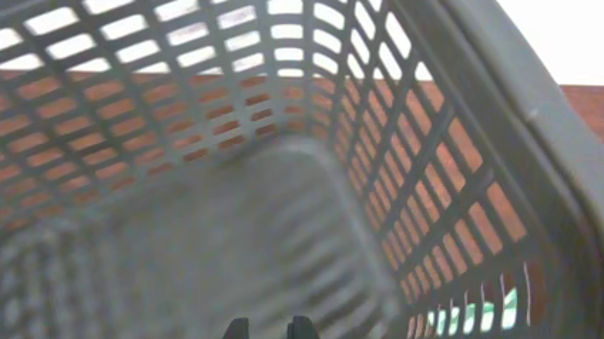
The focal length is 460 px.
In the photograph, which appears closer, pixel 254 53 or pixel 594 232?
pixel 594 232

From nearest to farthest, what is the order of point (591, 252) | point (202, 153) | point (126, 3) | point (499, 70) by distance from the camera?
point (591, 252), point (499, 70), point (126, 3), point (202, 153)

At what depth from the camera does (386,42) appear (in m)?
0.264

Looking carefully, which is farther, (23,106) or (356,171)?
(356,171)

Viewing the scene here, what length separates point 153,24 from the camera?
298 millimetres

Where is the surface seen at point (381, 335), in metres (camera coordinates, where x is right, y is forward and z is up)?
(0.064, 0.378, -0.135)

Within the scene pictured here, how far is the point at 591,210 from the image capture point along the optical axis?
15.7 cm

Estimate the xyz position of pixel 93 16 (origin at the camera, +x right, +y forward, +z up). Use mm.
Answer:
(-128, 276, 94)

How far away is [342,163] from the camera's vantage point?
431 millimetres

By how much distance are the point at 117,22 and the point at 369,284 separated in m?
0.282

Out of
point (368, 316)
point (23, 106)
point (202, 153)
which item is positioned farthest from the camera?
point (202, 153)

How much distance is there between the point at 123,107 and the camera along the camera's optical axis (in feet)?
1.156

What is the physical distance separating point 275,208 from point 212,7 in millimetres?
195

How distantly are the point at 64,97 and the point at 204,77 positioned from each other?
4.05 inches

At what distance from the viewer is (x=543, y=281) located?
0.181 m

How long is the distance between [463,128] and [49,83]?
0.872 feet

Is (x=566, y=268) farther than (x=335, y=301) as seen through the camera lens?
No

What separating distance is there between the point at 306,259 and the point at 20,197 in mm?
257

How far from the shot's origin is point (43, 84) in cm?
30.5

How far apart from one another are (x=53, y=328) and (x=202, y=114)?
0.763ft

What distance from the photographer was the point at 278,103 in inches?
16.41

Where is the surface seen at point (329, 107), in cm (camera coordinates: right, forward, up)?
(2.3, 39.8, 5.3)

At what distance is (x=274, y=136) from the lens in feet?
1.476
